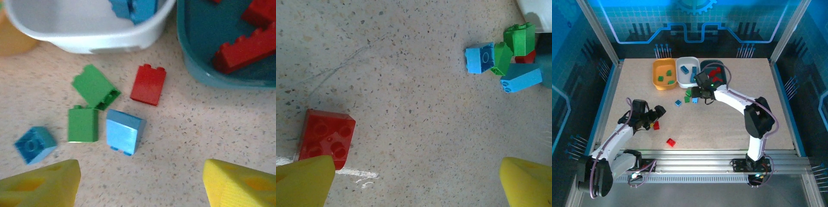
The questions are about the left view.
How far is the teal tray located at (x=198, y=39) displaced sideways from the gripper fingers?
Roughly 6.6 centimeters to the right for the teal tray located at (x=198, y=39).
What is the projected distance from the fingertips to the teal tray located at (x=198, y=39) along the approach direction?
Close to 13.6 centimeters.
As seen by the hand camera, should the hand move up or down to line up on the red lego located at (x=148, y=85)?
Up.
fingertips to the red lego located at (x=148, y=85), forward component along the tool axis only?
Something like 10.6 centimeters.
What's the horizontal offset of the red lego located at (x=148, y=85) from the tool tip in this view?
0.9 centimeters to the right or so.
